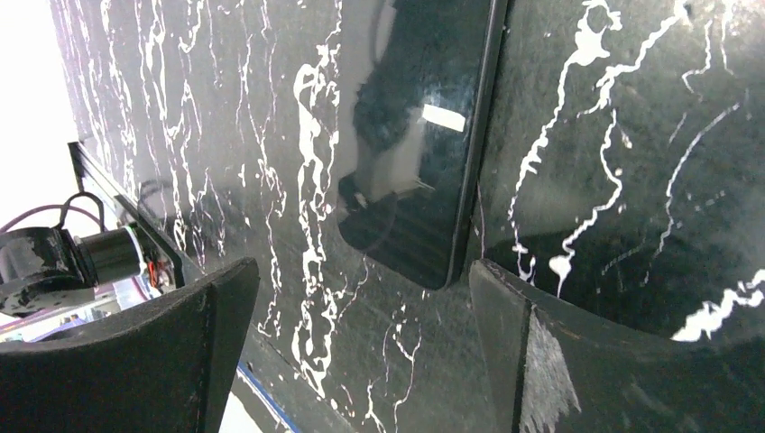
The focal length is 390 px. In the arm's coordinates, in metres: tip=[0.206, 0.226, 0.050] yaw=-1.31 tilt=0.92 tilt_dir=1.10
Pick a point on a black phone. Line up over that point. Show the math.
Black phone: pixel (420, 44)
Going straight down, the gripper lands at: (416, 244)
Gap right in the picture ≈ 0.000 m
Gap up in the picture ≈ 0.081 m
Picture right, in the arm's axes = (cos(yaw), sin(yaw)) = (cos(-1.31), sin(-1.31)) = (0.258, -0.966)
Picture up, in the arm's axes = (-sin(yaw), cos(yaw)) = (0.966, 0.258)
Move = gap right × picture right + gap up × picture up = 0.000 × (0.258, -0.966) + 0.081 × (0.966, 0.258) = (0.078, 0.021) m
Goal = tip + move = (0.206, 0.226) + (0.078, 0.021) = (0.284, 0.247) m
Distance to move = √(0.078² + 0.021²) = 0.081 m
Lined up before moving (within 0.02 m)? 0.081 ≥ 0.02, so no
